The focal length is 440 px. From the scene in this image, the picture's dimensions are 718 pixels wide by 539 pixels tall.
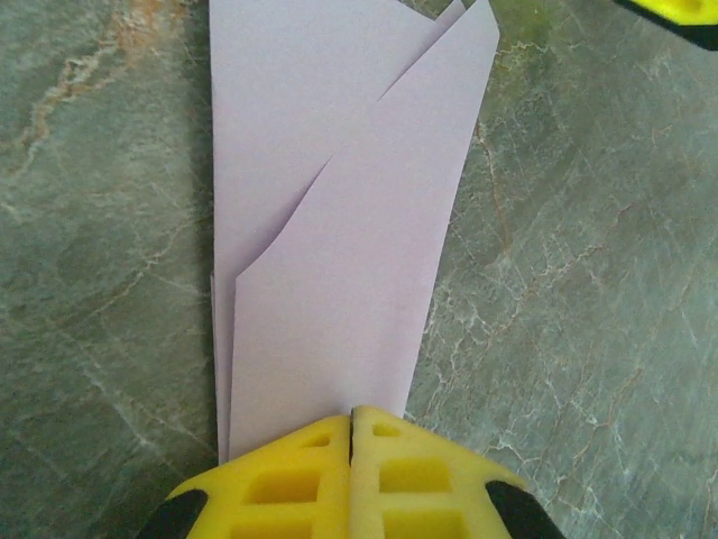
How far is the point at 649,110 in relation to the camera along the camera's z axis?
183mm

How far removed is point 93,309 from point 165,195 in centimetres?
2.2

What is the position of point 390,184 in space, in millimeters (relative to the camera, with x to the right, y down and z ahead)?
(8, -20, 100)

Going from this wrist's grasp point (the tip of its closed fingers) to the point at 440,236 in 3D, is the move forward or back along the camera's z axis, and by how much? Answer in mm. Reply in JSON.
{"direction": "forward", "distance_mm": 18}

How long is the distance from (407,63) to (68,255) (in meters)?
0.08

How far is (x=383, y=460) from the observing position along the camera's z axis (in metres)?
0.07

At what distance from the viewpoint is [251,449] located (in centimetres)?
8.3

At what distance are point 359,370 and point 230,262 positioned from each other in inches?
1.44

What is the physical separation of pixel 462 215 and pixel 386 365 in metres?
0.05

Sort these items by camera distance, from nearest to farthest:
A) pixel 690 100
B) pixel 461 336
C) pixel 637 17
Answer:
pixel 461 336
pixel 637 17
pixel 690 100

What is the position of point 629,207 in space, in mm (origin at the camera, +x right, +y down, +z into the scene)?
(108, -25, 171)

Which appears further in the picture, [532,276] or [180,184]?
[532,276]

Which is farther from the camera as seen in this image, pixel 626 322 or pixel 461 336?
pixel 626 322

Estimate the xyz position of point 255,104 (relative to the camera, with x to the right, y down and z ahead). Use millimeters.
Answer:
(-19, -31, 83)

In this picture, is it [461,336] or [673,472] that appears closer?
[461,336]

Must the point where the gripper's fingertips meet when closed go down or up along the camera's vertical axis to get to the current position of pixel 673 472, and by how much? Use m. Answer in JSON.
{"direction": "down", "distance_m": 0.050}

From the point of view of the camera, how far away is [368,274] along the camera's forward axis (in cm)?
9.7

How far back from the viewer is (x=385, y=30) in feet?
0.33

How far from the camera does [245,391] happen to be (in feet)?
0.27

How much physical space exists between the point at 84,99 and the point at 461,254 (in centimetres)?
8.9

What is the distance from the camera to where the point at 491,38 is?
0.13 metres

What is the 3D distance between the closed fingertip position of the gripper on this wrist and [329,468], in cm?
2.7

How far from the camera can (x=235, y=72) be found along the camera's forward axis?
0.267ft

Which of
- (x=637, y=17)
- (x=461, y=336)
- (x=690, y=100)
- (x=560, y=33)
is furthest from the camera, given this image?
(x=690, y=100)

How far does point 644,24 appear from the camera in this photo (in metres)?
0.18

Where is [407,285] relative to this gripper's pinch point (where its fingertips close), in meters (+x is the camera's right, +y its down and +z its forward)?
(0.012, -0.031, 0.011)

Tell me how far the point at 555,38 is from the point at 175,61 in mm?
126
